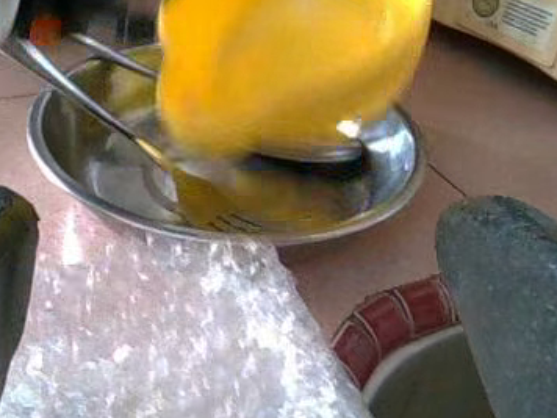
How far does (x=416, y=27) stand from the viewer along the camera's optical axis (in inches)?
8.32

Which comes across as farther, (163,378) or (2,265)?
(163,378)

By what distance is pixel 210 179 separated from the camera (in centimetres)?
27.0

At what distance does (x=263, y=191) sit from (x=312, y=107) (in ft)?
0.200

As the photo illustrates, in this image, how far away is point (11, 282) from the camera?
8.3 cm

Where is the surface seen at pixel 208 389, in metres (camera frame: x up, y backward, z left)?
(-0.045, -0.154, 0.018)

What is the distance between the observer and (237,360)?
6.33 inches

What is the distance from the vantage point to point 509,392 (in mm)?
85

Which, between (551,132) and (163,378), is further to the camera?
(551,132)

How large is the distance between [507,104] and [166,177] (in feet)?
0.700

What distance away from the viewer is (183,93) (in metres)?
0.232

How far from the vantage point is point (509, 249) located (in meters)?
0.084

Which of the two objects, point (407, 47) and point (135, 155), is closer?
point (407, 47)

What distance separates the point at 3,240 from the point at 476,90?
345 mm

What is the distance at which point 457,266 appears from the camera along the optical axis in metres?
0.099

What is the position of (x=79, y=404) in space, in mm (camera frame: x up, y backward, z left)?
(-48, -147, 49)

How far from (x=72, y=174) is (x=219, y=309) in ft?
0.367

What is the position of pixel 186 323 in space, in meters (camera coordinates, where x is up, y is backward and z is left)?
(-0.031, -0.167, 0.025)

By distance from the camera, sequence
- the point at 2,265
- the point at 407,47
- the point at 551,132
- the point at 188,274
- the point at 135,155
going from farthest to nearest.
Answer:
the point at 551,132 → the point at 135,155 → the point at 407,47 → the point at 188,274 → the point at 2,265

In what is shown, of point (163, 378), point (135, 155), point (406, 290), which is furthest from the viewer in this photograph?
point (135, 155)

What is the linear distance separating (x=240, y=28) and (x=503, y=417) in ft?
0.604

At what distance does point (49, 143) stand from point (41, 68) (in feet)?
0.096

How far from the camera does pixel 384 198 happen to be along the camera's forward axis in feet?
0.811
